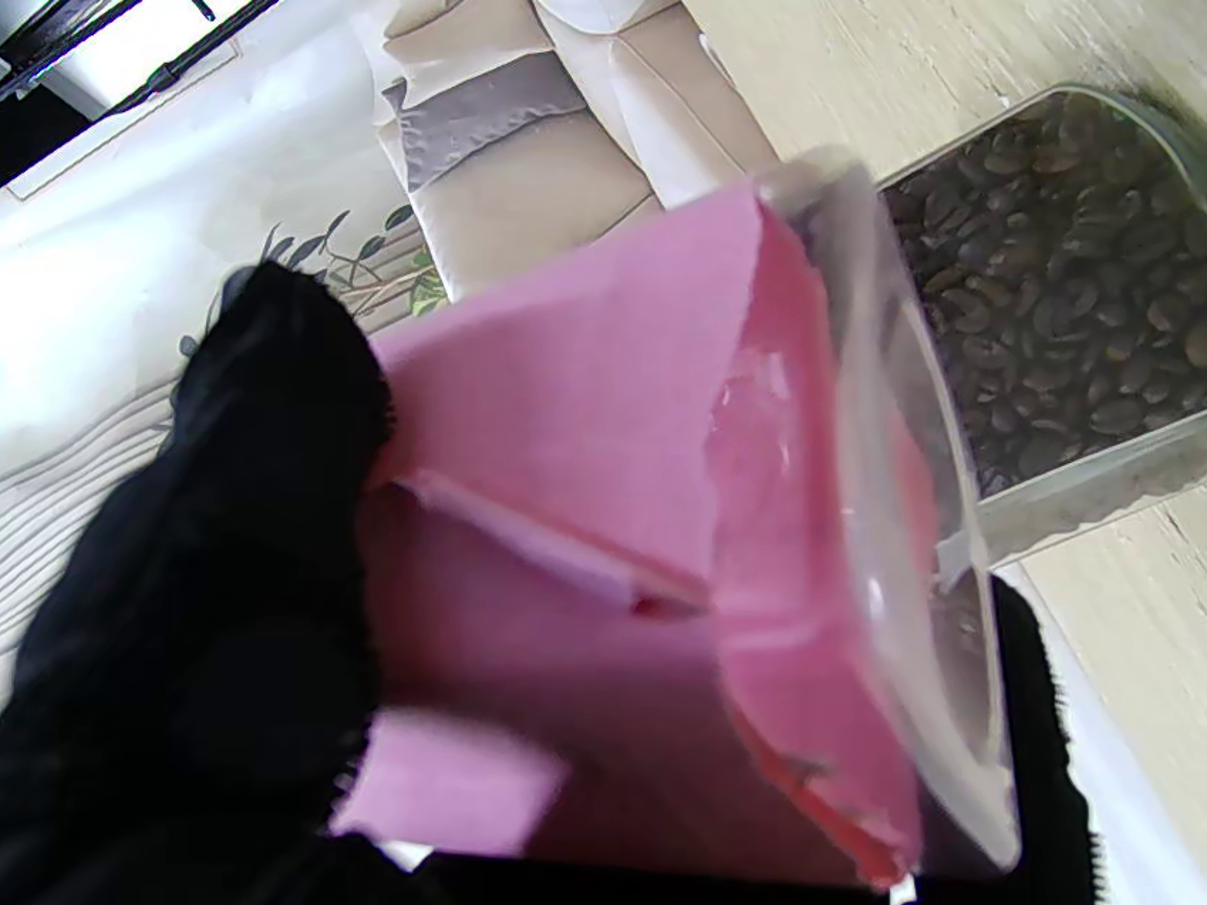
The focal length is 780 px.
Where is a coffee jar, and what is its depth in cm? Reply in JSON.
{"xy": [1078, 239], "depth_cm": 17.5}
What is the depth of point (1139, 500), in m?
0.207
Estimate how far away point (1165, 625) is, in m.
0.329
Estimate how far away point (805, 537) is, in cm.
6.7
